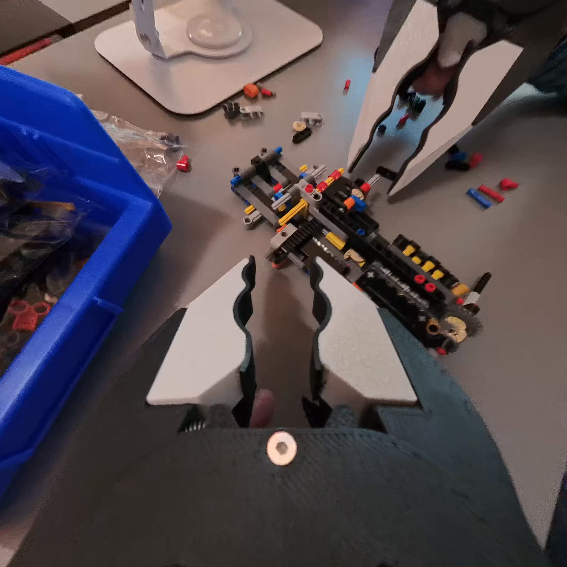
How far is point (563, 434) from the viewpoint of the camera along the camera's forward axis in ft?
0.519

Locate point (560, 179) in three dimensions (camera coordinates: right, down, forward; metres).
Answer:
(0.277, -0.105, 0.238)

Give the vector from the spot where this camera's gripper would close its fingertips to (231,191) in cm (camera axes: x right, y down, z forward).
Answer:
(-4.6, -6.6, 5.8)

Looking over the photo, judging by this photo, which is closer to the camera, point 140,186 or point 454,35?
point 140,186

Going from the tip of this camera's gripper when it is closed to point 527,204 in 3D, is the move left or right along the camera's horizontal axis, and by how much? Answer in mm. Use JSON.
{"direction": "right", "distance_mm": 230}

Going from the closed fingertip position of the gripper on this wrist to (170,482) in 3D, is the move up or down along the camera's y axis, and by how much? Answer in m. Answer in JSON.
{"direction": "down", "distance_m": 0.053}

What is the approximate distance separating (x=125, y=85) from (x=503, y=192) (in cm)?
39.2

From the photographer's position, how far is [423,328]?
5.82 inches

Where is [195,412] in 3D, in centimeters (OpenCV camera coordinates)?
(-2.3, 3.4, 6.2)

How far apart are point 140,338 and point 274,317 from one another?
0.304 feet

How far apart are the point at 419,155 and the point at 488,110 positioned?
0.043 metres

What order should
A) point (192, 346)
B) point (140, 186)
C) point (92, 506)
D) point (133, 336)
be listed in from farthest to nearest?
point (133, 336)
point (140, 186)
point (192, 346)
point (92, 506)

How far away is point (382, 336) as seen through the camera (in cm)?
8.0

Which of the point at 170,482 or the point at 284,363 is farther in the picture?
the point at 284,363

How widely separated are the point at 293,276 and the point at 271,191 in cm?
7.4

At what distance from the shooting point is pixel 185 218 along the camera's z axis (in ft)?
0.644

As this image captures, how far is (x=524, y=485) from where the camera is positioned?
147 mm

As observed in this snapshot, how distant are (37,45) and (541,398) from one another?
0.573 meters

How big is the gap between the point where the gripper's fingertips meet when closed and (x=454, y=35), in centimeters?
19.7

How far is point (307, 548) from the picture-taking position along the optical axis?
0.123 feet

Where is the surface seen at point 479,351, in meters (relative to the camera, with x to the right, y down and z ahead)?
(0.144, 0.050, 0.174)

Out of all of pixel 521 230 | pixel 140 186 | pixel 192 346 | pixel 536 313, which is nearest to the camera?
pixel 192 346

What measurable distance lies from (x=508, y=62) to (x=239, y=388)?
237mm

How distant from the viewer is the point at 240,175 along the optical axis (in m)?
0.193

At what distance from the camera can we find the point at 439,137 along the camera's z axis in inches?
6.68

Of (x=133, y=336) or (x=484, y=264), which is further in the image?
(x=484, y=264)

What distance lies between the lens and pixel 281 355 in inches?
6.48
